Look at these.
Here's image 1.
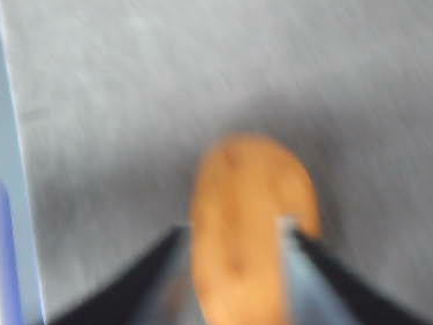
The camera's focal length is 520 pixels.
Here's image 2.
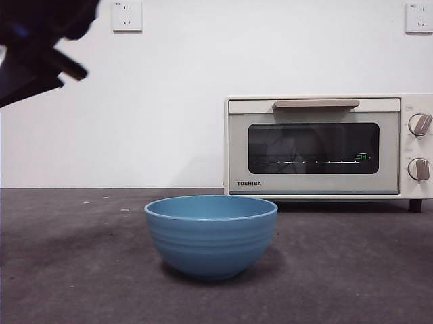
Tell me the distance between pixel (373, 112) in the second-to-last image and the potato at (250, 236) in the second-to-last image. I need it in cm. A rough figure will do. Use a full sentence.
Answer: distance from pixel (373, 112) in the second-to-last image to the potato at (250, 236) in the second-to-last image is roughly 10 cm
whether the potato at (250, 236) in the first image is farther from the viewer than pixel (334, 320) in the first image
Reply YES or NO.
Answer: YES.
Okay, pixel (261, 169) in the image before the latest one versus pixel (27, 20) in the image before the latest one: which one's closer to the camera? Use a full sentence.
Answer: Of the two, pixel (261, 169) in the image before the latest one and pixel (27, 20) in the image before the latest one, the one nearest the camera is pixel (261, 169) in the image before the latest one.
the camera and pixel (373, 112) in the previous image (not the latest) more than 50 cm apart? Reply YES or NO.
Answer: NO.
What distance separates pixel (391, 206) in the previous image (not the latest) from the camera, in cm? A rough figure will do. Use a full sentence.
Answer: Measured from the camera, pixel (391, 206) in the previous image (not the latest) is 26 cm away.
